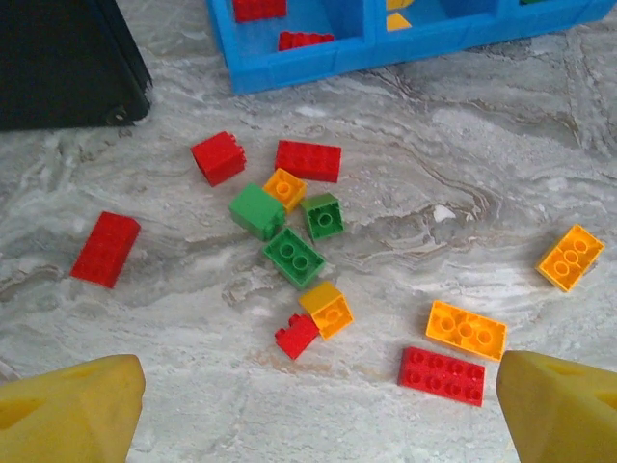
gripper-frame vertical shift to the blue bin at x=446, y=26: up 9.7 centimeters
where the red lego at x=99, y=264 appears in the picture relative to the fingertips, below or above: above
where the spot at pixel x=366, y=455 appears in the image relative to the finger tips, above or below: below
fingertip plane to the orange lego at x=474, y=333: 18.1 centimeters
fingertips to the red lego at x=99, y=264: 29.8 centimeters
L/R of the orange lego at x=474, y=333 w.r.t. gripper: right
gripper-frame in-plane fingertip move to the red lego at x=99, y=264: left 18.8 centimeters, down 9.4 centimeters
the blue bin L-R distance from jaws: right 13.7 centimeters
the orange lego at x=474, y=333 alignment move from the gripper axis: right 13.2 centimeters, down 14.1 centimeters
